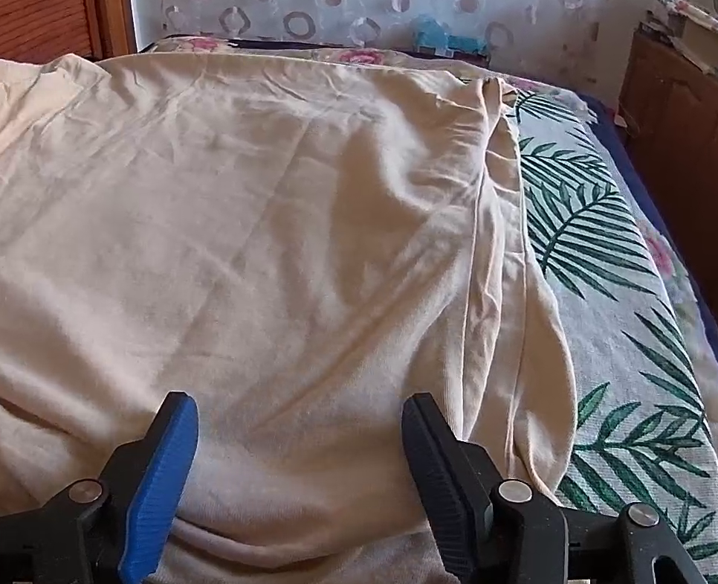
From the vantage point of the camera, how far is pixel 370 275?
0.172 m

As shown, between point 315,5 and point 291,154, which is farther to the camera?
point 315,5

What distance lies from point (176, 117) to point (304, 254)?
0.175 meters

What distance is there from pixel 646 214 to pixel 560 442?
0.880 metres

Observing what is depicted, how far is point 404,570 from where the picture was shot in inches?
3.63

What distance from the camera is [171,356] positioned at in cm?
14.4

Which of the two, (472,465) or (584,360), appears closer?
(472,465)

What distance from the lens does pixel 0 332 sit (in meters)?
0.132

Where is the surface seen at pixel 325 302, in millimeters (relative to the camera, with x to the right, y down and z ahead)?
(-12, 4, 164)

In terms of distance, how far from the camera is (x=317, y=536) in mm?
96

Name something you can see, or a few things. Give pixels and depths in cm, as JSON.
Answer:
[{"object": "beige shirt", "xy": [183, 242], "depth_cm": 19.2}, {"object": "leaf-print bed", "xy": [622, 316], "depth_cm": 17.5}]

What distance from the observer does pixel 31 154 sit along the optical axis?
25.0 cm

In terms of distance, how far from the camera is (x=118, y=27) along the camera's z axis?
5.744 ft

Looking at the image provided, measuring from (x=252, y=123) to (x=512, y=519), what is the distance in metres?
0.262

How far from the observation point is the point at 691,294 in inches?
24.48

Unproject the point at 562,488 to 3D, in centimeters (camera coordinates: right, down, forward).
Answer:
(6.2, 5.7, 11.8)

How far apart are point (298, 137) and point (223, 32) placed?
6.854 ft

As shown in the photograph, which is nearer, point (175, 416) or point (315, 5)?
point (175, 416)
